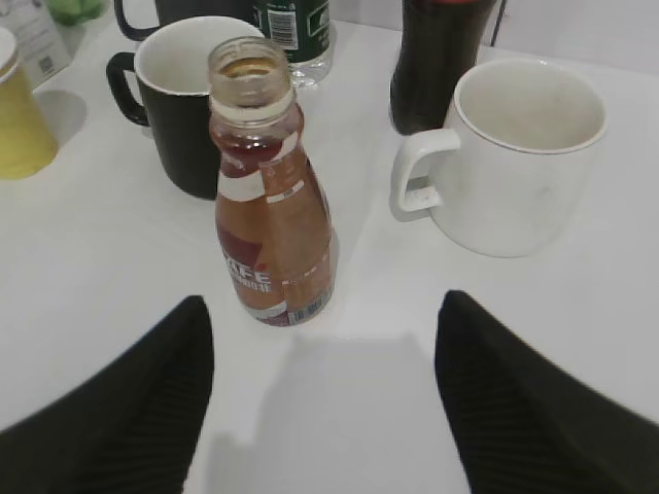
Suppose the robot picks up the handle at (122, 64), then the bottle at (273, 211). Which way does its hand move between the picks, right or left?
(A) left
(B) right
(B) right
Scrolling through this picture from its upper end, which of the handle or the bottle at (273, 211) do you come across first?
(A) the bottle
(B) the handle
(B) the handle
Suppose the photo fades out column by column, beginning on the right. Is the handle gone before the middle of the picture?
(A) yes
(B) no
(B) no
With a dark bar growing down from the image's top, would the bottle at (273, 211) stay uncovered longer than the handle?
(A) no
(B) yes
(B) yes
